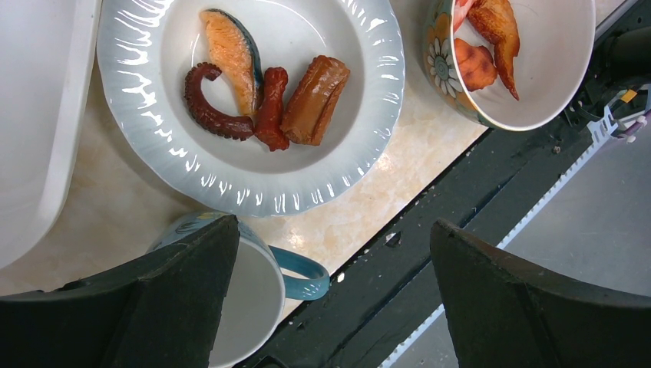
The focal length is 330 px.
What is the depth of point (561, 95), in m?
0.291
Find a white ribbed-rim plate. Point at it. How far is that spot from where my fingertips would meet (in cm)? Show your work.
Where the fingertips would meet: at (330, 227), depth ≈ 14.9 cm
White ribbed-rim plate: at (247, 180), depth ≈ 24.3 cm
Forward = object depth - fingertip depth = 24.3 - 14.9 = 9.4 cm
Right of the fingertips ≈ -6.1 cm
Down from the fingertips ≈ -2.2 cm
Distance = √(forward² + right² + down²) = √(9.4² + (-6.1)² + (-2.2)²) = 11.4 cm
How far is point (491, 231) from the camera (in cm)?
37.5
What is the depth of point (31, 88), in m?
0.215
